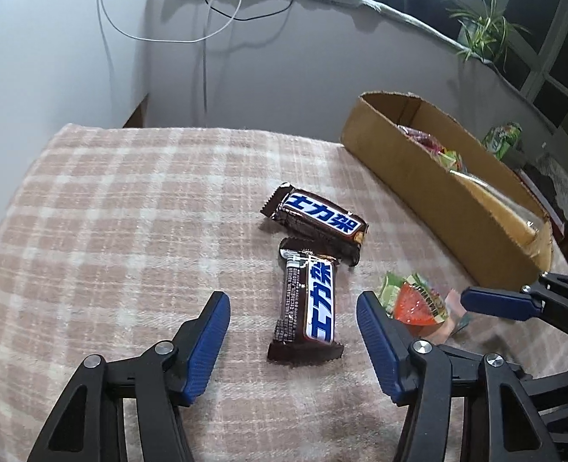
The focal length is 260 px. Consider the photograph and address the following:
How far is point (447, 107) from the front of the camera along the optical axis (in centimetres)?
62.1

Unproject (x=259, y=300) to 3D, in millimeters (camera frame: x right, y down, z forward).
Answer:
(-15, 41, 150)

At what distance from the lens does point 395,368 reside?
0.225 feet

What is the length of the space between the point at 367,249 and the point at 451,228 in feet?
0.282

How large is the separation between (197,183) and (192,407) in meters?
0.156

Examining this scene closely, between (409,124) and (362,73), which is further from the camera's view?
(362,73)

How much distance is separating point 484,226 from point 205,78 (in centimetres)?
62.1

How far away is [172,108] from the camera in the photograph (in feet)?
1.890

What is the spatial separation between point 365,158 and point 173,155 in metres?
0.186

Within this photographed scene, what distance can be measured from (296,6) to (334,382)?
2.083 ft

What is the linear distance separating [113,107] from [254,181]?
0.373 m

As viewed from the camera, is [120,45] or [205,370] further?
[120,45]

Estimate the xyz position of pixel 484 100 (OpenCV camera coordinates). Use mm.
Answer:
(654, -427, 587)

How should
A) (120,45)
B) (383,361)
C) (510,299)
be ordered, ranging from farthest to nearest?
(120,45), (510,299), (383,361)

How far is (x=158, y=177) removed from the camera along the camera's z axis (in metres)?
0.190

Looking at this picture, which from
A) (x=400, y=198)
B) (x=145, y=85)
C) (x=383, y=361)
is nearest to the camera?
(x=383, y=361)

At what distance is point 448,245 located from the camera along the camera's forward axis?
0.207 meters

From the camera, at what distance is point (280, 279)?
0.161 metres

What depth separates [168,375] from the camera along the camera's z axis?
0.067m

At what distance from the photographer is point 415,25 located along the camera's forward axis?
428mm

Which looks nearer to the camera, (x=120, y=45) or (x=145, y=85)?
(x=120, y=45)

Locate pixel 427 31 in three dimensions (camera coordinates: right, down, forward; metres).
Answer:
(0.355, -0.502, 0.436)

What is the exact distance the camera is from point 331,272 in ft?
0.495
